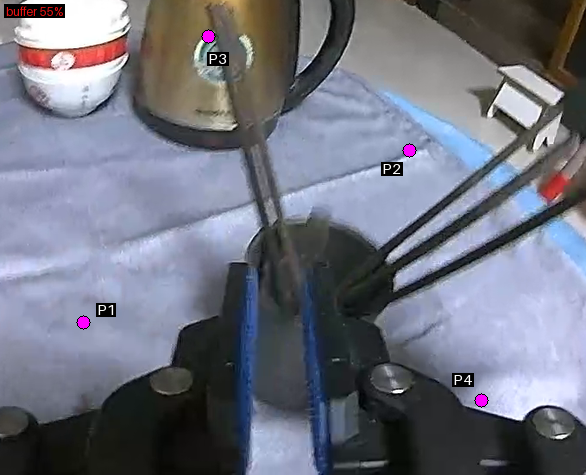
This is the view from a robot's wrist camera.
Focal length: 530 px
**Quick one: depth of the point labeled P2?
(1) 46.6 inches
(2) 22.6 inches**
2

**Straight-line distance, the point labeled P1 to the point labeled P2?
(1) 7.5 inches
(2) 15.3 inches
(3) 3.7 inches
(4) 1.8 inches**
2

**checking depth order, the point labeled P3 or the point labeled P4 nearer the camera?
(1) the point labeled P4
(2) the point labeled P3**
1

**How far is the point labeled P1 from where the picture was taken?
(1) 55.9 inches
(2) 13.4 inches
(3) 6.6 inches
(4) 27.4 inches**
2

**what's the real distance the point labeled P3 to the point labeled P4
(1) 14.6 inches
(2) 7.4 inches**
1

